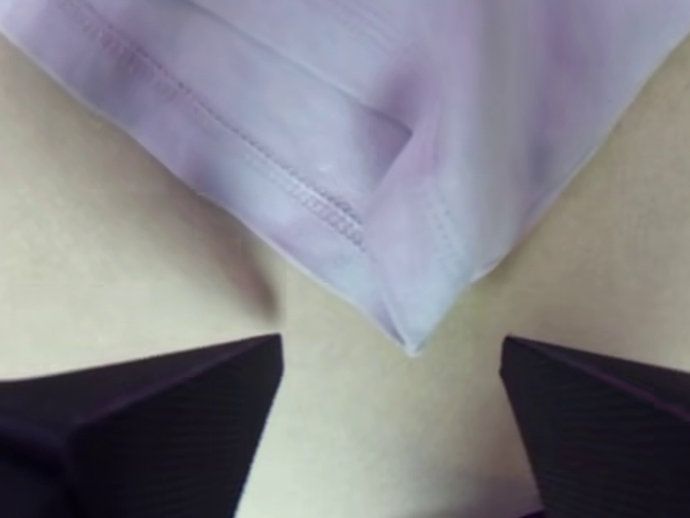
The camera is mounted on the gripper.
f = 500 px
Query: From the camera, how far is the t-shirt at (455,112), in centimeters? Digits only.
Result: 10.7
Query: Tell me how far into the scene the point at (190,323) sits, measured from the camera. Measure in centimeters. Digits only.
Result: 12.4
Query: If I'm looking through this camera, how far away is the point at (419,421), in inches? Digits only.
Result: 5.6
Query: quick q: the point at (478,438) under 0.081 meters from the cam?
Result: no
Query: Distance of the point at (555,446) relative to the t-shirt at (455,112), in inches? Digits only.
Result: 2.9
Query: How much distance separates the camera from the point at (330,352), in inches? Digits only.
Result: 5.1
